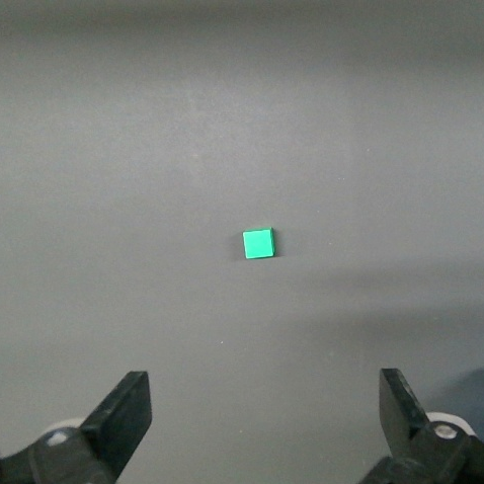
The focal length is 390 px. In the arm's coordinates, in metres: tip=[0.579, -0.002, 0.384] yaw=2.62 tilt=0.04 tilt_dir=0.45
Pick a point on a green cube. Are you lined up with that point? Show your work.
Green cube: pixel (258, 244)
Where the gripper would land: (290, 258)
Error right in the image: about -0.042 m
Error up in the image: about 0.022 m
Image right, in the arm's axes = (cos(yaw), sin(yaw)) = (cos(2.62), sin(2.62)) = (-0.867, 0.498)
Image up, in the arm's axes = (-sin(yaw), cos(yaw)) = (-0.498, -0.867)
Move = error right * image right + error up * image up = -0.042 * (-0.867, 0.498) + 0.022 * (-0.498, -0.867) = (0.025, -0.040) m
Goal = tip + move = (0.579, -0.002) + (0.025, -0.040) = (0.604, -0.042) m
Length of the move = sqrt(0.025^2 + (-0.040)^2) = 0.047 m
Lined up (within 0.02 m)? 0.047 >= 0.02, so no
